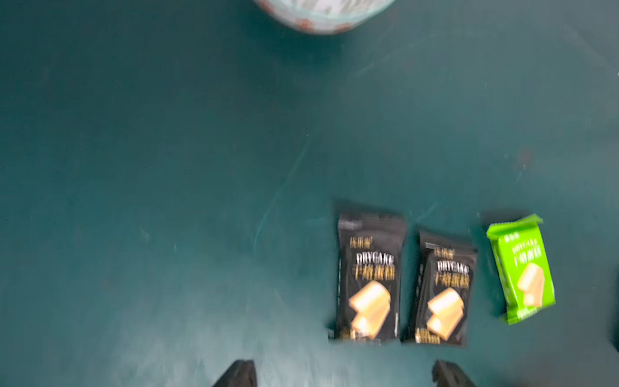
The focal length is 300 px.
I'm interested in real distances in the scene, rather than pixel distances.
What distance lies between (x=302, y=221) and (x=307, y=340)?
7.5 cm

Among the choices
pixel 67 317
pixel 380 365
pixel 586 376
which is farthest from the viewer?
pixel 586 376

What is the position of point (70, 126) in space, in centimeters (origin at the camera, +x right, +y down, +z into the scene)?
(-13.2, -3.4, 18.8)

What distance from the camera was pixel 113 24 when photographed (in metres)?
0.20

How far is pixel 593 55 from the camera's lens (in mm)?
259

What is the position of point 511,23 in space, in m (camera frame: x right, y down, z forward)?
(0.175, -0.137, 0.245)

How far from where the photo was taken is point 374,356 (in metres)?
0.20

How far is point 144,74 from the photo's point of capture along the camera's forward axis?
0.645ft

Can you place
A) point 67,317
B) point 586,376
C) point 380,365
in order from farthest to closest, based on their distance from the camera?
point 586,376 > point 380,365 > point 67,317

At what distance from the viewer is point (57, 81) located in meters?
0.19

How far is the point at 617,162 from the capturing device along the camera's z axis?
25.4cm

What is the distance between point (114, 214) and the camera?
0.613ft

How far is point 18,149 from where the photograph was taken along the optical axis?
183 mm

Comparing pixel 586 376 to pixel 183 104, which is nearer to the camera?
pixel 183 104

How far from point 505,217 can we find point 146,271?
26.3 cm

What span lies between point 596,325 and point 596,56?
237 millimetres

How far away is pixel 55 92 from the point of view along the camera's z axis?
0.19 metres

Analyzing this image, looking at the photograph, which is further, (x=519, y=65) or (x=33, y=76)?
(x=519, y=65)

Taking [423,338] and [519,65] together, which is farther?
[519,65]

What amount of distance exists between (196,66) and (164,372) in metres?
0.17

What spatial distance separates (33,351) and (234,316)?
102mm

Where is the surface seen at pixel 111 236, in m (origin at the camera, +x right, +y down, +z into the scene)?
(-0.111, 0.024, 0.186)

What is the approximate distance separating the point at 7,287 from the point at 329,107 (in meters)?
0.20
